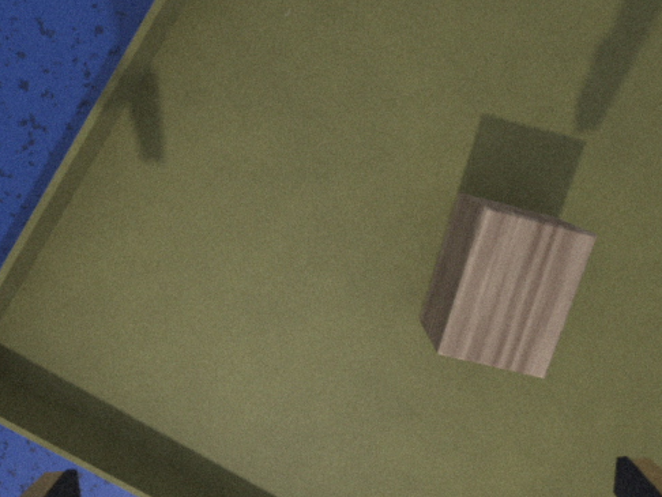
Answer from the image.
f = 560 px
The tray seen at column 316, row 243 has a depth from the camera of 17.4 centimeters.
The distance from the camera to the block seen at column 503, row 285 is 14.9 centimeters.
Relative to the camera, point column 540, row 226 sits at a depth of 14.6 centimeters.
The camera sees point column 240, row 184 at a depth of 16.9 centimeters.
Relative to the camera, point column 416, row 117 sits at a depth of 16.6 centimeters.
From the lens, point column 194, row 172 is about 16.7 centimeters away.
